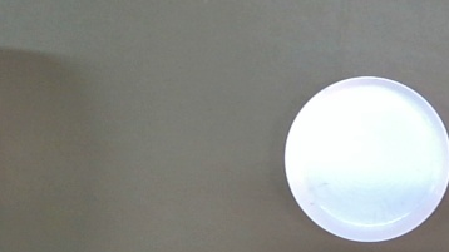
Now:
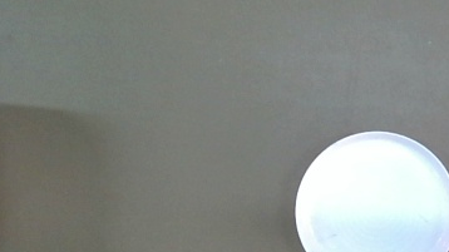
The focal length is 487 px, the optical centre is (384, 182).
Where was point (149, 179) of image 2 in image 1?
[136, 125]
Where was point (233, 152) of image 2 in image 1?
[221, 97]
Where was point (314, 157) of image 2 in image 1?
[303, 103]
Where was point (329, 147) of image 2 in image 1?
[319, 92]
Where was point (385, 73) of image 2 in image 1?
[378, 15]
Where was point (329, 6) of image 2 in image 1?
out of view
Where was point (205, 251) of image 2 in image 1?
[194, 199]
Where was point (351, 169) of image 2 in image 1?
[342, 116]
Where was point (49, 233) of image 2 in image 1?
[35, 180]
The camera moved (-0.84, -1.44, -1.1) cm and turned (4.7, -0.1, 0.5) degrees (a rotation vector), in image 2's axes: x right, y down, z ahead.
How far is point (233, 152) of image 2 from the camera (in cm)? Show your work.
In image 1: (221, 97)
Lens distortion: small
Without the rotation = (221, 97) rotated by (-4.7, 0.1, -0.5) degrees = (223, 139)
Parallax in y = 139 − 152 = -13 px
Pixels from centre = 139 − 182 = -43 px
Depth = (focal length × move down − pixels from centre × move ahead) / parallax = (487 × (-1.44) − (-43) × (-1.1)) / (-13) = (-701.28 − 47.3) / (-13) = -748.58 / (-13) = 57.6 cm
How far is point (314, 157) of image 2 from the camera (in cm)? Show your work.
In image 1: (303, 103)
Lens distortion: small
Without the rotation = (303, 103) rotated by (-4.7, 0.1, -0.5) degrees = (304, 144)
Parallax in y = 144 − 157 = -13 px
Pixels from centre = 144 − 182 = -38 px
Depth = (focal length × move down − pixels from centre × move ahead) / parallax = (487 × (-1.44) − (-38) × (-1.1)) / (-13) = (-701.28 − 41.8) / (-13) = -743.08 / (-13) = 57.2 cm
